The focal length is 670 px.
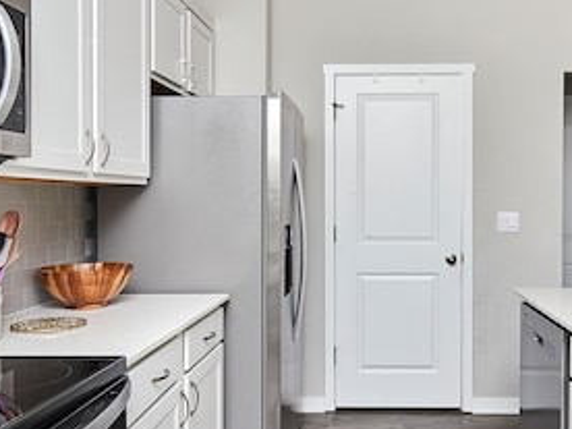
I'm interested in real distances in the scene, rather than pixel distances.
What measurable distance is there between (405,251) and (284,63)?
134 centimetres

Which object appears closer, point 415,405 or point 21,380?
point 21,380

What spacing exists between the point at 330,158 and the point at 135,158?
62.1 inches

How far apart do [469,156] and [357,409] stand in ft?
5.38

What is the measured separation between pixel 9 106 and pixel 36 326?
83 cm

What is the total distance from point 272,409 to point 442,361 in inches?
58.4

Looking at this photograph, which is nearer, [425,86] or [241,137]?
[241,137]

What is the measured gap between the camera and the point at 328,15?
3976 mm

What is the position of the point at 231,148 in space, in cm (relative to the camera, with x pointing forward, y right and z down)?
(280, -22, -28)

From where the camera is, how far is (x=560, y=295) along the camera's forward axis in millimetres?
2574

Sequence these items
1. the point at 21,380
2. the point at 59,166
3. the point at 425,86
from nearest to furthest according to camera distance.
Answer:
the point at 21,380, the point at 59,166, the point at 425,86

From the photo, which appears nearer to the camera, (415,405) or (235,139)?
(235,139)

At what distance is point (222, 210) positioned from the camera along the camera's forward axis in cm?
282

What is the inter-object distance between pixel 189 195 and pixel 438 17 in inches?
80.1

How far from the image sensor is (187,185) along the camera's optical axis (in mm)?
2842

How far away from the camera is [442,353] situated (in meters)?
3.91

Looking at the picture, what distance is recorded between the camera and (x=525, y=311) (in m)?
2.60

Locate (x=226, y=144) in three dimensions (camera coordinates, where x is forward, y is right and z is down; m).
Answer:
(2.81, -0.24, -0.30)

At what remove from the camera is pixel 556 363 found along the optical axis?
217 centimetres

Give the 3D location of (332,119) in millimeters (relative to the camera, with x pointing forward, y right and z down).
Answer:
(3919, 284, -566)

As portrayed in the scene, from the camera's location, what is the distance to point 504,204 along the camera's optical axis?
12.8 feet

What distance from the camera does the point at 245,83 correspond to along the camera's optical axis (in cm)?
378

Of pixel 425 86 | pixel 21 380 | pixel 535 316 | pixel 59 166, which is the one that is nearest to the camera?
pixel 21 380
